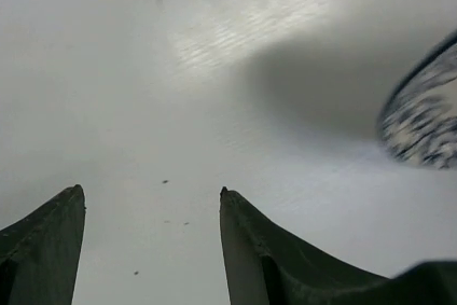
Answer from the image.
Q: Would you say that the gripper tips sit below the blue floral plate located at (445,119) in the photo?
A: Yes
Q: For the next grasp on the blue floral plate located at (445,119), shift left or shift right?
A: Right
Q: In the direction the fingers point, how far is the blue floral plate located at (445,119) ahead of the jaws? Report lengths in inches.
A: 4 in
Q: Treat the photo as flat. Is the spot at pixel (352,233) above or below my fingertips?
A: Below
